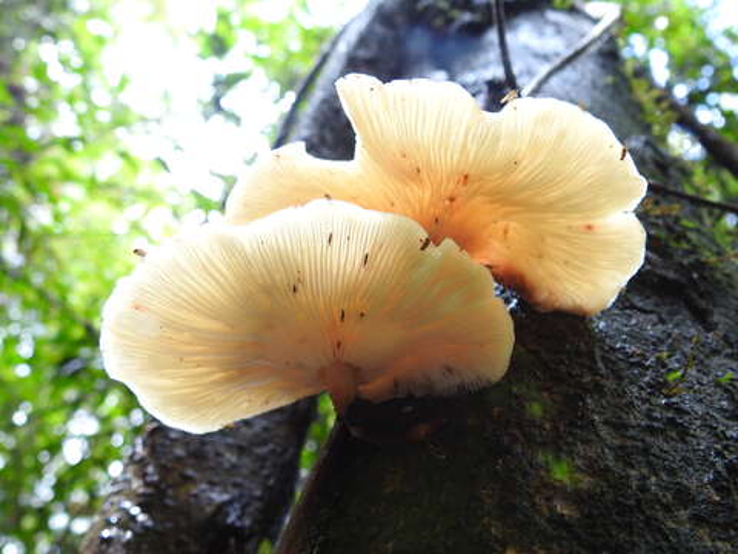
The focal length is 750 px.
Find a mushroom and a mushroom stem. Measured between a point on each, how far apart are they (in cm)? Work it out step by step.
Mushroom: at (478, 185), depth ≈ 14.4 cm
Mushroom stem: at (340, 383), depth ≈ 14.3 cm
Offset across the image ≈ 4.6 cm
Depth offset = 14.4 − 14.3 = 0.1 cm
Distance = √(offset across the image² + depth offset²) = √(4.6² + 0.1²) = 4.6 cm
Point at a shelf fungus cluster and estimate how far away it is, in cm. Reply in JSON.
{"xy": [378, 260], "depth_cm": 12.9}
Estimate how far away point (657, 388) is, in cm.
14.8
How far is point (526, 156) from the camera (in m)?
0.14
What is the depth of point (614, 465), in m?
0.13
